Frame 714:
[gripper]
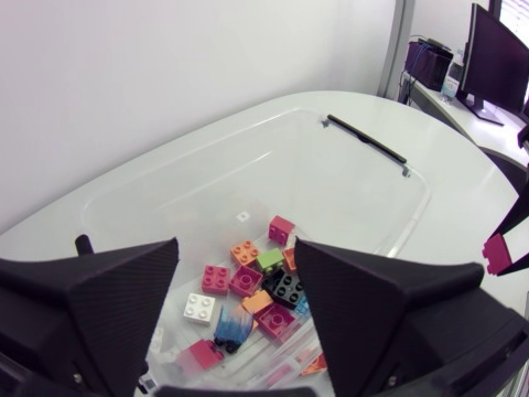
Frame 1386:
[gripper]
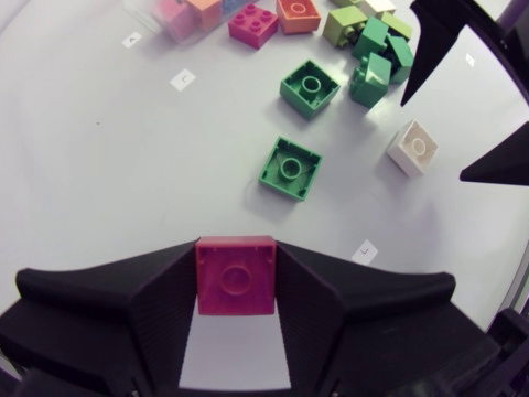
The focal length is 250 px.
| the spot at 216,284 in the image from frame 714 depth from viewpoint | 289 millimetres |
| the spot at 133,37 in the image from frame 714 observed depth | 336 millimetres |
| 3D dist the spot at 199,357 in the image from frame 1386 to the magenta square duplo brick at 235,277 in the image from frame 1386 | 123 millimetres |
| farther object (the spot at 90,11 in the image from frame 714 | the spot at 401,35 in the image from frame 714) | The spot at 401,35 in the image from frame 714 |
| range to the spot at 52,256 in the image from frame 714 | 294 millimetres |
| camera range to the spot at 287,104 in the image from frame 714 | 679 millimetres |
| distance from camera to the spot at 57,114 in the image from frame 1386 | 175 millimetres |
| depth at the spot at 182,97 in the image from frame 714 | 497 millimetres |
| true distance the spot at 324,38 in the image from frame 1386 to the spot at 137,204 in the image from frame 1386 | 214 millimetres |
